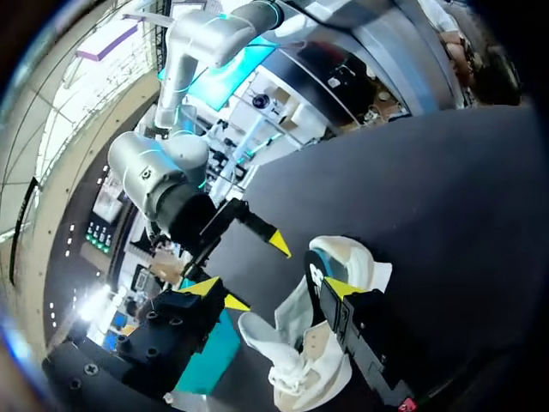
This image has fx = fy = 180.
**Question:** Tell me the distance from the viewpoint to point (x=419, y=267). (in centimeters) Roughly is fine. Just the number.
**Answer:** 17

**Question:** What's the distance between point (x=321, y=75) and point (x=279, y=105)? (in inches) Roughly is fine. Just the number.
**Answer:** 42

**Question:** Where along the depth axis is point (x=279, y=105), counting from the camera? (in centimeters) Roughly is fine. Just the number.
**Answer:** 245

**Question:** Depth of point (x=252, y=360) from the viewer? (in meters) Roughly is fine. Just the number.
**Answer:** 0.32

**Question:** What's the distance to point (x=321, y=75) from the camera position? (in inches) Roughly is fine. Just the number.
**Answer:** 59

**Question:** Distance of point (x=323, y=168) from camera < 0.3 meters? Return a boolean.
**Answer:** False

